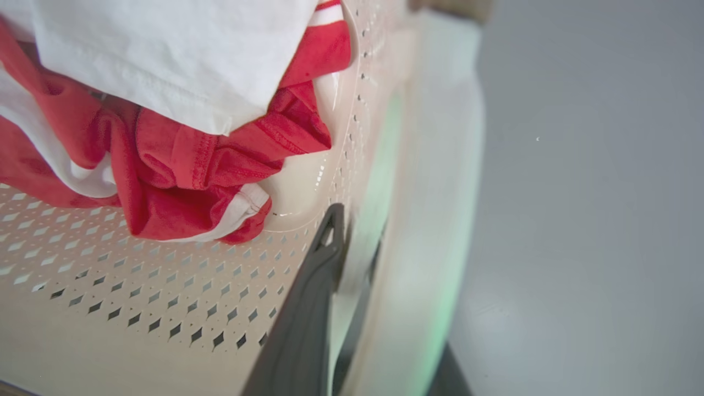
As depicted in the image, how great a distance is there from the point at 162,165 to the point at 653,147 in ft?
1.355

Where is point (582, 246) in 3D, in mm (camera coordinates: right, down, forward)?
(228, 50, 260)

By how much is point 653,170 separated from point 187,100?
395mm

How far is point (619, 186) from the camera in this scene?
25.4cm

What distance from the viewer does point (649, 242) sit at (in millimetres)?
249

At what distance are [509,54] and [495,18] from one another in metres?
0.032

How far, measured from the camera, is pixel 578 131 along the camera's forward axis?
0.248 meters

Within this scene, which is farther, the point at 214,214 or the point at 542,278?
the point at 542,278

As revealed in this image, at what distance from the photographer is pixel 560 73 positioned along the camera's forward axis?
0.232 metres

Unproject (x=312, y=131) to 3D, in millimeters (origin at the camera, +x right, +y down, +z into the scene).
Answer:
(-26, -44, 189)

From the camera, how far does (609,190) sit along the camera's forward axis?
25.7cm

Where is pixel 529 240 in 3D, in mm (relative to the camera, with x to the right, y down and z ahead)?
(182, 46, 273)

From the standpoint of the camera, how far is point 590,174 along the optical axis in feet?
0.844

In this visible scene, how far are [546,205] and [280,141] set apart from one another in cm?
26.3

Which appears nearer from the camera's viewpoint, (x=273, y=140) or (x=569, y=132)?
(x=273, y=140)

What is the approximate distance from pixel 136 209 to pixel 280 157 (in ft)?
0.306

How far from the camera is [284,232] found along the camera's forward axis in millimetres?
224

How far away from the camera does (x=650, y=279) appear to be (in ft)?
0.825

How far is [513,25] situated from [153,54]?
26.0 centimetres

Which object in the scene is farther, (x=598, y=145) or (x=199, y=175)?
(x=598, y=145)

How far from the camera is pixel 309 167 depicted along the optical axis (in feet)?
0.685
